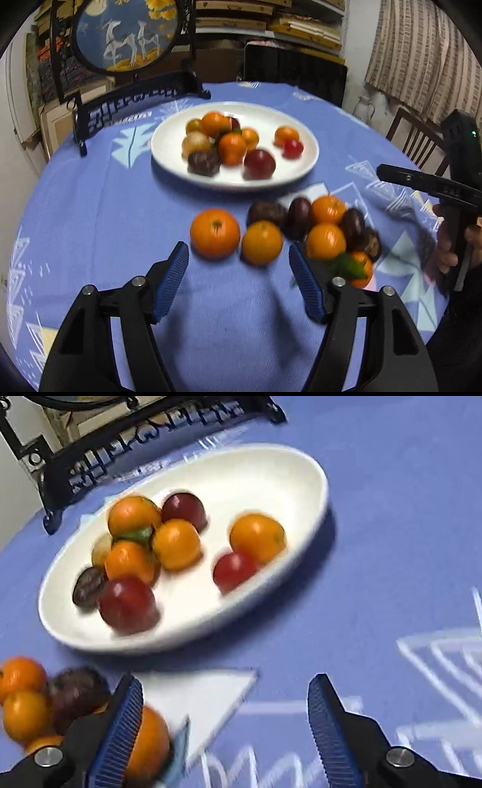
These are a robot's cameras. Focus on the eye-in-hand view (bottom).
Operator: How far from point x=72, y=773 is point x=351, y=416? [cm] Leave out the unit.
Robot: 49.0
Operator: Nearer to camera: point x=72, y=773, or the white plate at x=287, y=486?
Robot: point x=72, y=773
Operator: Farther one, point x=133, y=776 or point x=140, y=633?
Robot: point x=140, y=633
Operator: At what distance from the camera does point x=144, y=663 appear? [cm] Leave out the unit.
Robot: 24.8
Operator: What distance separates point x=204, y=560 from the camera? [cm] Leave out the unit.
Robot: 30.2
Operator: Let me check the distance from point x=133, y=776 to the white plate at x=287, y=486. [cm] Leave out the unit.
Robot: 25.4
Operator: Which sits further from the lens, point x=160, y=764 or point x=351, y=416?
Robot: point x=351, y=416
